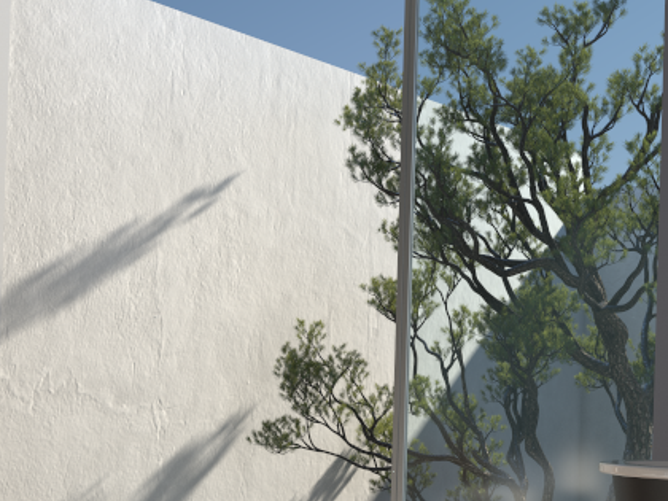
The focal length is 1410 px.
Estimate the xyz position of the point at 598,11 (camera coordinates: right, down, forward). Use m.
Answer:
(0.75, -0.67, 4.09)

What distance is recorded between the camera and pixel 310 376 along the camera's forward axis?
706 cm

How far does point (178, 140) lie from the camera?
6974 mm

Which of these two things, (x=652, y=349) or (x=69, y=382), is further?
(x=69, y=382)

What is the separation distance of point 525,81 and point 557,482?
3.85ft

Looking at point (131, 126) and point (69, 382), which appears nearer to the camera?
point (69, 382)

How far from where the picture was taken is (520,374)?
4.10m

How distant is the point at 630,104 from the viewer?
3.99 m

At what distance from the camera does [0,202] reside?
603 centimetres

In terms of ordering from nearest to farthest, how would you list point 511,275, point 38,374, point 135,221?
point 511,275, point 38,374, point 135,221

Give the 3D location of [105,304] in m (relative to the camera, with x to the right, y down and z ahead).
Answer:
(-1.06, 0.25, 6.51)

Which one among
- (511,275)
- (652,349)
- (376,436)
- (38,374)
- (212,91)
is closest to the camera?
(652,349)

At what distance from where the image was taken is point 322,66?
7.95 metres

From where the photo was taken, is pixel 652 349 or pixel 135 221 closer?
pixel 652 349

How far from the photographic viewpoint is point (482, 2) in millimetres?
4322

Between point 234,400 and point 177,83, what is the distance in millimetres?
1614

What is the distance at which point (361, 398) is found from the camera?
733 centimetres

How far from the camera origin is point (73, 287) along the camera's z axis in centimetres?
636

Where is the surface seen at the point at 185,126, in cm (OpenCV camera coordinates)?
(-73, -60, 702)

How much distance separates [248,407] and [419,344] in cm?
311

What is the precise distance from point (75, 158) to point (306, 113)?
69.5 inches

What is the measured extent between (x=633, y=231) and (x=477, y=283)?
51cm

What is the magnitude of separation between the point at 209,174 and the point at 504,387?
10.9 feet
